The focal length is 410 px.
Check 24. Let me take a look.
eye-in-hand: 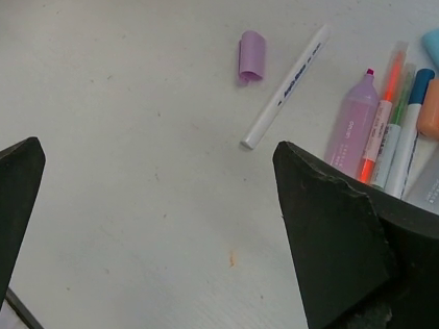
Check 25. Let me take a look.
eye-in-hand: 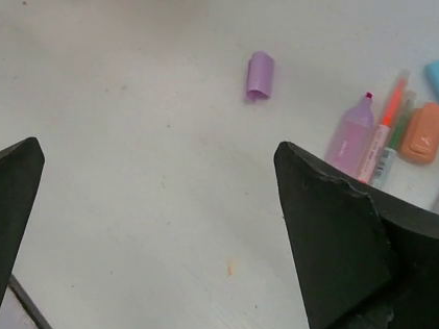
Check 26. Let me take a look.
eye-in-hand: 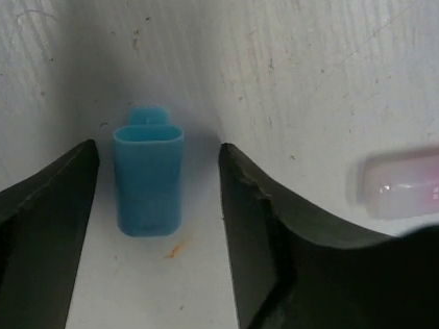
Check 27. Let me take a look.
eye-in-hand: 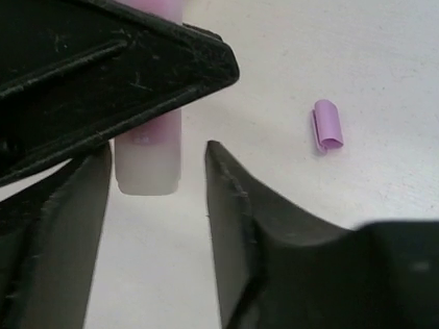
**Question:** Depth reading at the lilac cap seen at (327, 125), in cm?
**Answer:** About 33.7cm.

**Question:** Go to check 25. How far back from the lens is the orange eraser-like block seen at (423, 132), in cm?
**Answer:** Around 30.3cm.

